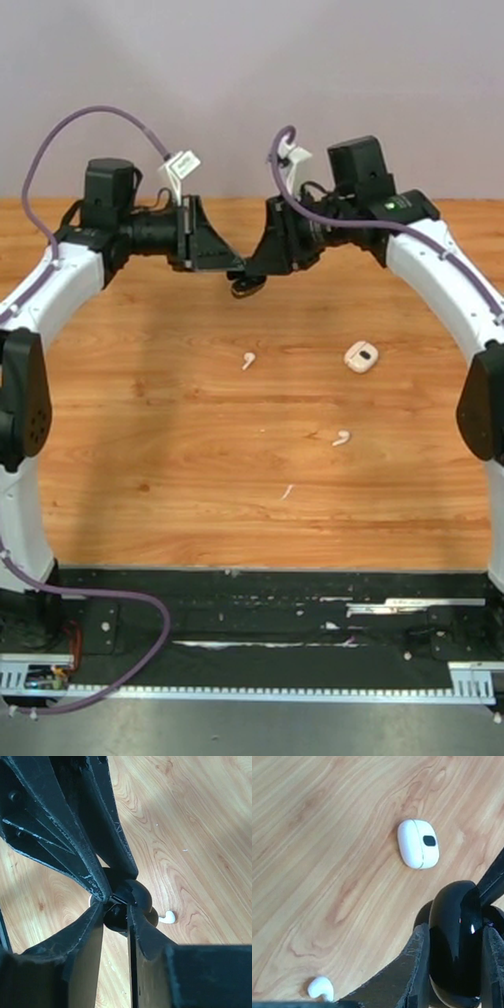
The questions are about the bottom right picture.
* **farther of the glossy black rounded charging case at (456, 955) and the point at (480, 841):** the point at (480, 841)
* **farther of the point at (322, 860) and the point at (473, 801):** the point at (473, 801)
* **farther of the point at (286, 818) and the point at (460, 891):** the point at (286, 818)
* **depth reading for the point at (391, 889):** 15.1in
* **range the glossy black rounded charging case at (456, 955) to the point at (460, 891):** 1.0in
